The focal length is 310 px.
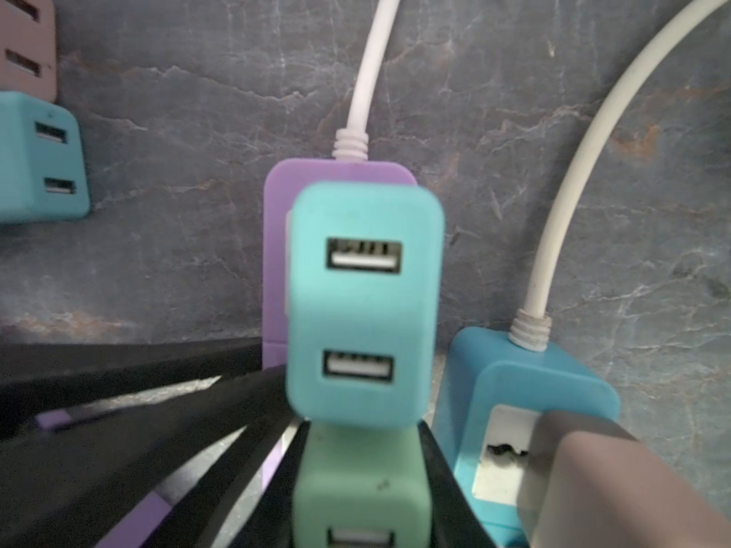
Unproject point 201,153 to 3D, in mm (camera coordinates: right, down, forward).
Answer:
(-67, -46, 123)

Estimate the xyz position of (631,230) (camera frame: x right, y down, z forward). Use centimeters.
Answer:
(10.6, -1.6, 12.6)

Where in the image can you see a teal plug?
[362,304]

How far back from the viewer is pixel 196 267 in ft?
0.43

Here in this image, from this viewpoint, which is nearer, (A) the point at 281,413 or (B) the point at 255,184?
(A) the point at 281,413

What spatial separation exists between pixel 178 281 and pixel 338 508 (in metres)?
0.11

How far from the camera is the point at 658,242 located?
0.13m

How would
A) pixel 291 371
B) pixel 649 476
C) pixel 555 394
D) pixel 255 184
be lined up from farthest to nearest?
pixel 255 184 → pixel 555 394 → pixel 649 476 → pixel 291 371

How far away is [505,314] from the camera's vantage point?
0.13 meters

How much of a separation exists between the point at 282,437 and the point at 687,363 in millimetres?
167

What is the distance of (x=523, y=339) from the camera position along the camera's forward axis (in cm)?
11.8

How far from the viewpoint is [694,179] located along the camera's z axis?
0.12 m

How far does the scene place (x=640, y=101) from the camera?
0.12 metres

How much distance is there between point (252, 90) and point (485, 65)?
9.1cm

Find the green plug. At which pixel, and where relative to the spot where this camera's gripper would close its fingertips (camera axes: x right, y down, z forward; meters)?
(358, 489), offset (0.002, -0.011, -0.039)

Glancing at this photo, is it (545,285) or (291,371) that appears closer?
(291,371)

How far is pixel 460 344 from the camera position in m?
0.12

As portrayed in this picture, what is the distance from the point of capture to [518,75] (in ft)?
0.38

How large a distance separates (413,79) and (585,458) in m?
0.13
